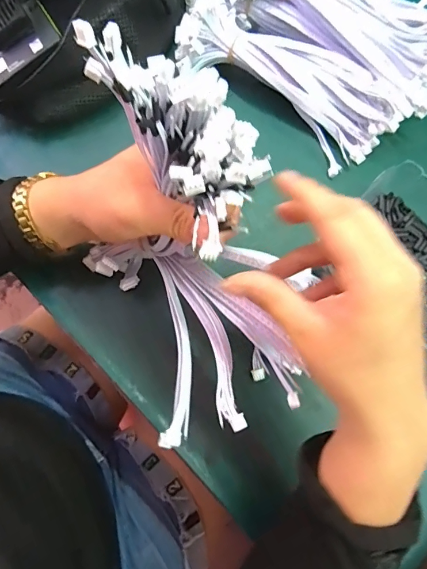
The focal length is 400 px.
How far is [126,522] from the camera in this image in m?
0.421

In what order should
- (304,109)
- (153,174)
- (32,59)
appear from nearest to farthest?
(153,174) → (32,59) → (304,109)

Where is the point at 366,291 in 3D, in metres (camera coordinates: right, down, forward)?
(0.071, 0.003, 0.193)

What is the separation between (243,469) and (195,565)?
9.02 inches

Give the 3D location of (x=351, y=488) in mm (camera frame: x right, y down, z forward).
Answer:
(72, 108, 222)

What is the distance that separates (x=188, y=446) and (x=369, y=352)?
0.610 ft

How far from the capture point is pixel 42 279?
0.343 m

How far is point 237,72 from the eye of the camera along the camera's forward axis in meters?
0.408

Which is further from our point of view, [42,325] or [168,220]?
[42,325]

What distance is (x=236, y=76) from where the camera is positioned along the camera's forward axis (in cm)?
41.2

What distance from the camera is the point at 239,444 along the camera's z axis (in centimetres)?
32.4

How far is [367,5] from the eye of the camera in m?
0.391

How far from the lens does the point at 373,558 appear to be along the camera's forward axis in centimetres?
22.0

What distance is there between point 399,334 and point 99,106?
0.341m

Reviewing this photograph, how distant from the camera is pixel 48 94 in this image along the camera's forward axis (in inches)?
14.06

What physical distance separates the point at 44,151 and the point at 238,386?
287mm

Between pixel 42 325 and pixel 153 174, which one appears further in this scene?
pixel 42 325

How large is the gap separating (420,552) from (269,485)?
12.6 cm

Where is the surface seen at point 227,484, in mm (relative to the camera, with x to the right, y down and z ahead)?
(9, 151, 312)

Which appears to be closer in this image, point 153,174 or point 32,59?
point 153,174

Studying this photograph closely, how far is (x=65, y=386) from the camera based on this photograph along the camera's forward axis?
0.478 metres

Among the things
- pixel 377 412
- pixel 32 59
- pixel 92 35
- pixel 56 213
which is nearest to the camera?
pixel 92 35

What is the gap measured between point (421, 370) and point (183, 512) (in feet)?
1.090
